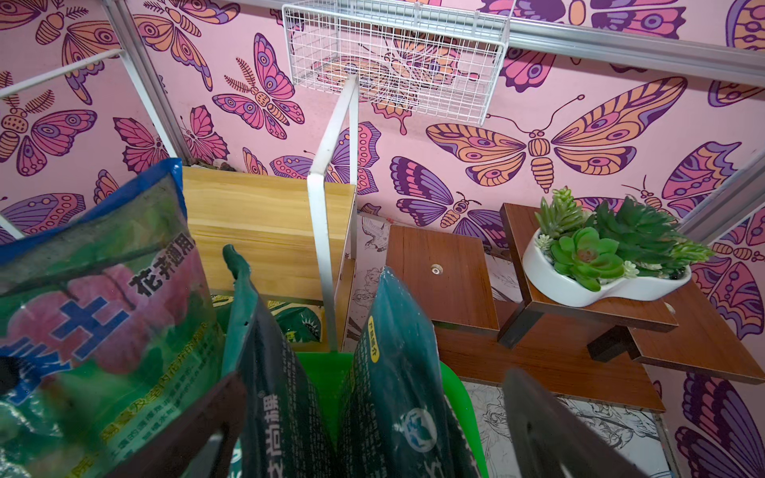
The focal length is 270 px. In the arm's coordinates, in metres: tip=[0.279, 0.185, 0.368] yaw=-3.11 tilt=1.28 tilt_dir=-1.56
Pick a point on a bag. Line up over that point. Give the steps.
Bag: pixel (112, 334)
Where the gripper would land: (365, 451)
Offset right in the image ~ -0.139 m
Offset up in the image ~ 0.034 m
Image right, in the arm's axes = (cos(yaw), sin(yaw)) = (cos(-3.11), sin(-3.11)) = (-1.000, -0.032)
Image up, in the arm's axes = (-sin(yaw), cos(yaw)) = (0.032, -1.000)
Move = offset right * image right + offset up * image up = -0.139 * (-1.000, -0.032) + 0.034 * (0.032, -1.000) = (0.140, -0.030) m
Target = tip + move = (0.279, 0.185) + (0.140, -0.030) = (0.419, 0.155) m
Length of the move = sqrt(0.140**2 + (-0.030)**2) = 0.143 m
Lined up before moving (within 0.02 m)? 0.143 >= 0.02, so no
